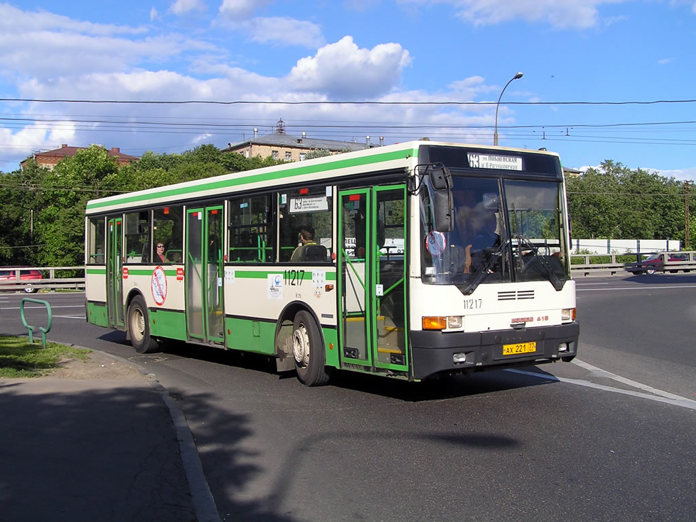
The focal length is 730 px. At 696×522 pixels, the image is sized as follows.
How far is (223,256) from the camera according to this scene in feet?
39.8

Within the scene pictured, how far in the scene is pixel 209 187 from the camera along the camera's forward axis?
12633mm

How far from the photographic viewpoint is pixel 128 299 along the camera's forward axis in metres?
15.4

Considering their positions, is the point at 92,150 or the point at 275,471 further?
the point at 92,150

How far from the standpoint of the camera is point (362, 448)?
23.0ft

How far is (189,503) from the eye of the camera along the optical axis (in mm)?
5344

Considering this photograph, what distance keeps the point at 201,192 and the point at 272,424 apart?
586 cm

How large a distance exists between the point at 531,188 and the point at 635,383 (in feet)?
11.2

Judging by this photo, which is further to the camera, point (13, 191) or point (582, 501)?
point (13, 191)

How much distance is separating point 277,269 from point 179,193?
3704 mm

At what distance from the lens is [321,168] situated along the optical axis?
10.0m

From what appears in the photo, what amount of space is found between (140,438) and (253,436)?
1177 mm

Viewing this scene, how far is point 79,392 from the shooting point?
30.1 ft

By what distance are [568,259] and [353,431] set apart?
3750 mm

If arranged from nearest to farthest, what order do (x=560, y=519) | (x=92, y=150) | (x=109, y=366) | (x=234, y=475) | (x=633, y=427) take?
(x=560, y=519), (x=234, y=475), (x=633, y=427), (x=109, y=366), (x=92, y=150)

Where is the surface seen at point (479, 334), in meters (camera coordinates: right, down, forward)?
(1.49, 0.84, 8.28)

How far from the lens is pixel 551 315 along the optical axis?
9000 mm

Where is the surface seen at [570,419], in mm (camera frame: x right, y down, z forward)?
(2418, 1724, 7926)

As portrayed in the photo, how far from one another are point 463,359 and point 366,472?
2.38m

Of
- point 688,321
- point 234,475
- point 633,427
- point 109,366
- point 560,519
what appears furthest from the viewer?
point 688,321

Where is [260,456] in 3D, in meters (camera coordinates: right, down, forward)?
(-0.82, 1.85, 6.89)

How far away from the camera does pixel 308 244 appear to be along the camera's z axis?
1013cm

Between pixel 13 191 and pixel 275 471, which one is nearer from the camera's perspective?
pixel 275 471
